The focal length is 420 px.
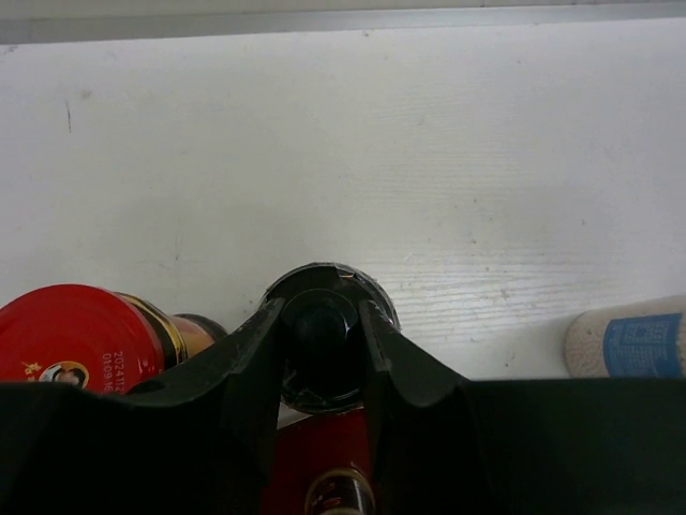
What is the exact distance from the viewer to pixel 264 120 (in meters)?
0.301

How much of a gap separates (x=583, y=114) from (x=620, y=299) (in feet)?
0.449

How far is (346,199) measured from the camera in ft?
0.946

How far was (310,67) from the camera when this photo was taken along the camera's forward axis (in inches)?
12.20

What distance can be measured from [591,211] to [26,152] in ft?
1.315

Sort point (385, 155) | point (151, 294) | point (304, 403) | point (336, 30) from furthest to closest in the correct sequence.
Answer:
point (336, 30)
point (385, 155)
point (151, 294)
point (304, 403)

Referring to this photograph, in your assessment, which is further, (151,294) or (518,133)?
(518,133)

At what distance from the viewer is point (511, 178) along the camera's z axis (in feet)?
0.960

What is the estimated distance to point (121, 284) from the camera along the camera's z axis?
0.903 feet

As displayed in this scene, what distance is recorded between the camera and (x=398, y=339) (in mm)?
102

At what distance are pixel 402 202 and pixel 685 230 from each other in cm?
19.7

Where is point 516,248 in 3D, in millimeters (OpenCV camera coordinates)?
(123, -10, 282)

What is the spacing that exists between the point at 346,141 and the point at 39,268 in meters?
0.227

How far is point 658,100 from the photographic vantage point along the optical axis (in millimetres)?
307

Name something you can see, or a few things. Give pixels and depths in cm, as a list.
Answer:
- red-lidded jar (80,335): 13.6 cm
- black-capped jar (319,349): 12.5 cm

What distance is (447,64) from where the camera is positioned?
0.311 metres

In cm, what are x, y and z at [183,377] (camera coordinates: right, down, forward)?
(-2.9, 2.2, 7.9)

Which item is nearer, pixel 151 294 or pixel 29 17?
pixel 151 294
